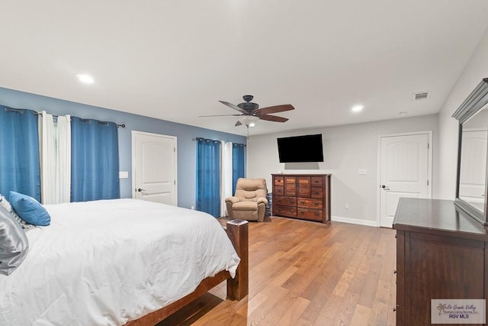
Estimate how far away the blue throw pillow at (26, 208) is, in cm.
163.0
